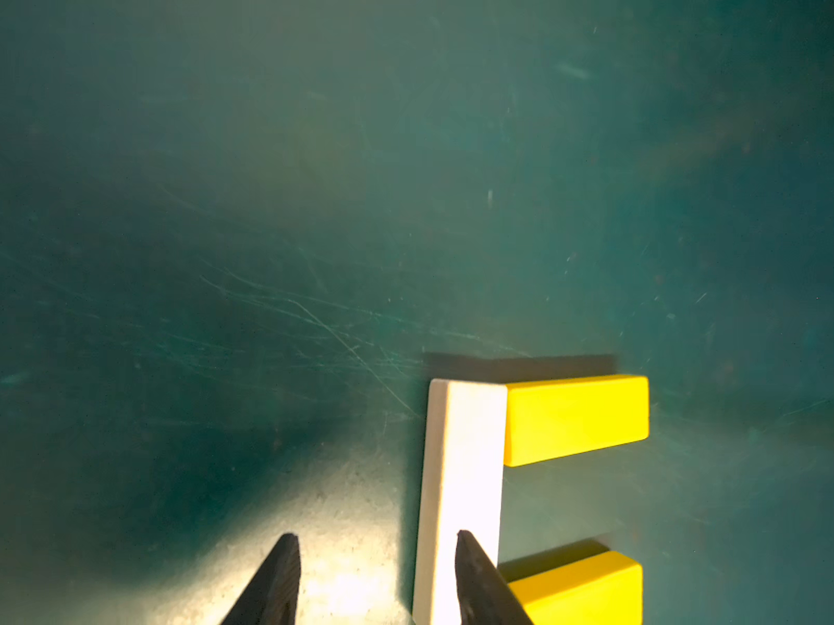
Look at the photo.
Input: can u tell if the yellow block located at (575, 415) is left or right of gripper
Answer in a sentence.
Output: To center on the yellow block located at (575, 415), the arm must translate right.
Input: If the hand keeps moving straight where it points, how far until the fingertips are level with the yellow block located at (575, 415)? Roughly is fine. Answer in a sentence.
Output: In the gripper's forward direction, the gap from the tips to the yellow block located at (575, 415) measures 5 centimeters.
